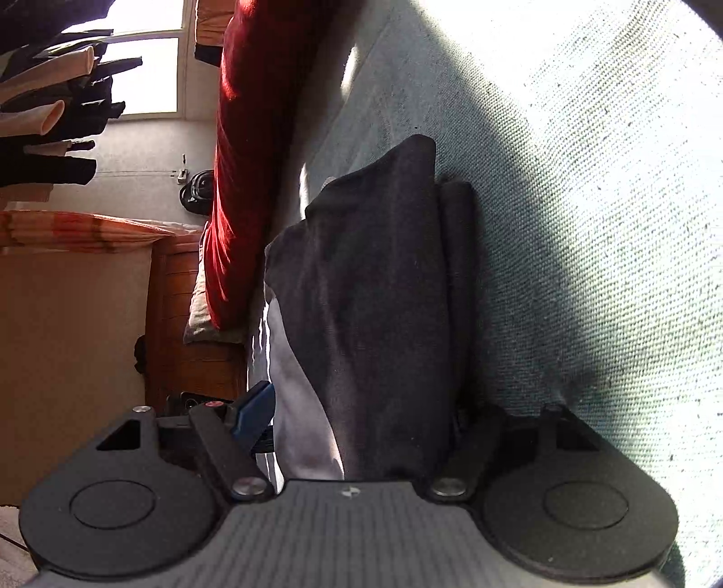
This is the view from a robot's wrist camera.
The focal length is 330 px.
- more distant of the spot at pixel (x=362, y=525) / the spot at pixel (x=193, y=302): The spot at pixel (x=193, y=302)
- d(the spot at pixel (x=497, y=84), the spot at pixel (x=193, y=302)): 176 cm
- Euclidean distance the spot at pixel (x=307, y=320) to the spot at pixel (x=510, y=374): 12 cm
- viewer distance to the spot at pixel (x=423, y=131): 15 cm
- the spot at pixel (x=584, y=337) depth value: 7 cm
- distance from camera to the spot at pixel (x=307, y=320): 20 cm
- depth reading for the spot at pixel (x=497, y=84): 10 cm
